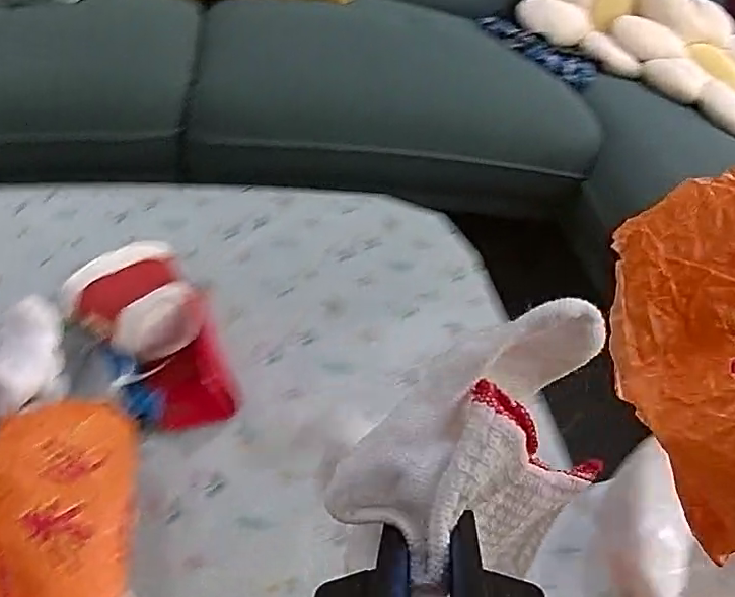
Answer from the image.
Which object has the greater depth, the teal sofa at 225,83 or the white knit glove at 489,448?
the teal sofa
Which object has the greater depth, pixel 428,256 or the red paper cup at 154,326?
pixel 428,256
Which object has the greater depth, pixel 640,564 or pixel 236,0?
pixel 236,0
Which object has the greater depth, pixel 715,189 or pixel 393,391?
pixel 393,391
